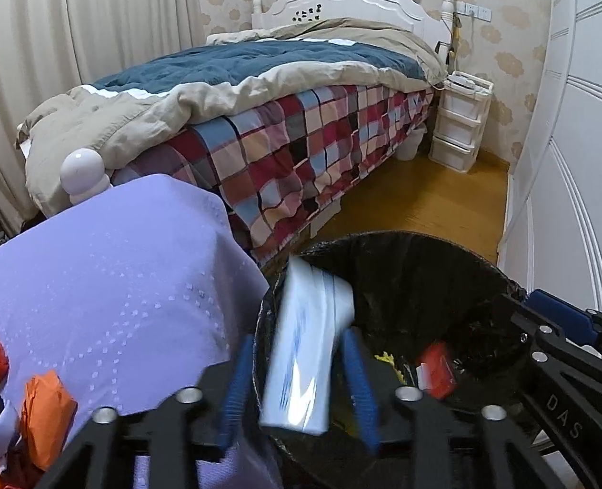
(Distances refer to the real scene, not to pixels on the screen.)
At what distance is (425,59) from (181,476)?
164.4 cm

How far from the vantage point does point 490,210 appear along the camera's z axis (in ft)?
4.162

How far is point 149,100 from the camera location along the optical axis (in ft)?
1.163

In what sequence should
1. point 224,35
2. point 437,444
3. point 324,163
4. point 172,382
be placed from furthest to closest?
point 224,35 > point 324,163 > point 172,382 > point 437,444

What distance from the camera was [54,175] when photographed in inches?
12.08

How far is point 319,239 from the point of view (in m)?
1.115

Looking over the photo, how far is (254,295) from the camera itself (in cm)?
26.9

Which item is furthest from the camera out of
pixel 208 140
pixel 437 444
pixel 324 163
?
pixel 324 163

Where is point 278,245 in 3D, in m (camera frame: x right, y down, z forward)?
(-0.052, 0.002, 0.692)

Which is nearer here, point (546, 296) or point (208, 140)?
point (546, 296)

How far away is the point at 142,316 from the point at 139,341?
1.7cm

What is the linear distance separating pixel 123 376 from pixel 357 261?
0.251 meters

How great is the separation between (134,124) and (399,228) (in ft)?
3.456

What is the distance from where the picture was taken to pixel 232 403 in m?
0.075

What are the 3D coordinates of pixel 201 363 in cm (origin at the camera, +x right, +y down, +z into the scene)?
(-4.9, 5.8, 12.9)

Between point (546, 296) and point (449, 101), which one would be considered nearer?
point (546, 296)

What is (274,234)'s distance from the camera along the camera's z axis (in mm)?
663

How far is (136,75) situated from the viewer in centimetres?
73.7

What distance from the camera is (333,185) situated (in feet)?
2.715

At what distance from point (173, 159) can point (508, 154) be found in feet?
6.587

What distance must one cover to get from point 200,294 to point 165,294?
2.1 cm

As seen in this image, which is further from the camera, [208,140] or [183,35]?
[183,35]

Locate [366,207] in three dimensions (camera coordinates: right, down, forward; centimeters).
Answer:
(28.8, -16.3, 126.0)
